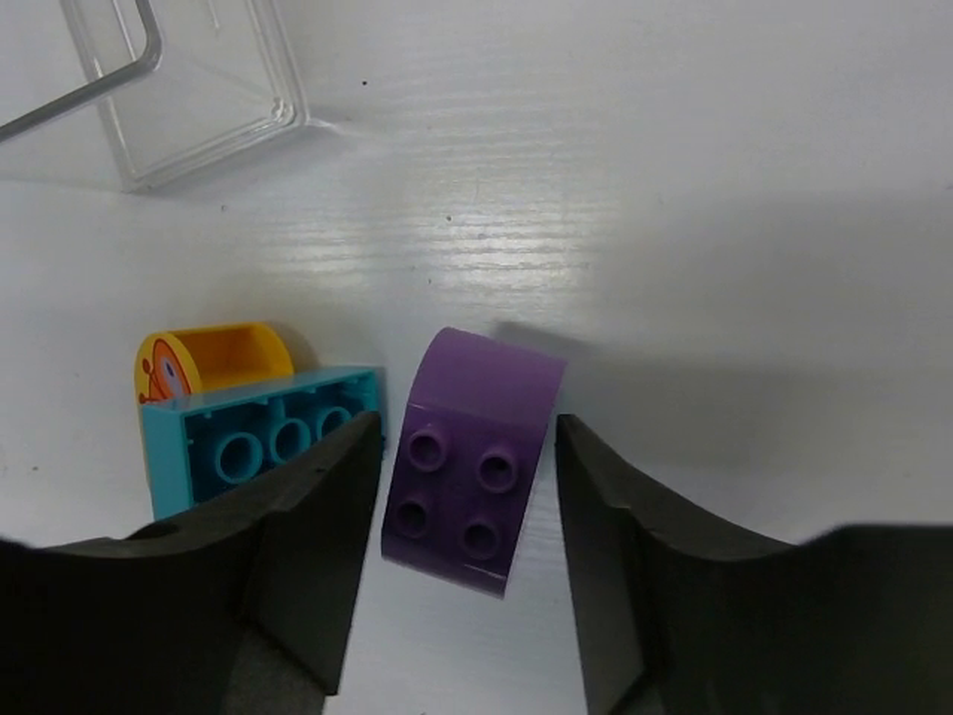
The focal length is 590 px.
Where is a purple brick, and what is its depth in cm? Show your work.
Location: (481, 401)
Endpoints: (435, 574), (497, 343)
Span in the image = sqrt((497 - 435)^2 + (574 - 343)^2) = 239 px
Real span: about 5.6 cm
Depth = focal length * real span / span in the image = 590 * 5.6 / 239 = 13.8 cm
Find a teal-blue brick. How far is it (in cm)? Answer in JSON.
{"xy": [210, 440], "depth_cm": 14.5}
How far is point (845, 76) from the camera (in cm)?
15.3
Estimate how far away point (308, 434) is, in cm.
16.8
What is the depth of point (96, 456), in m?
0.22
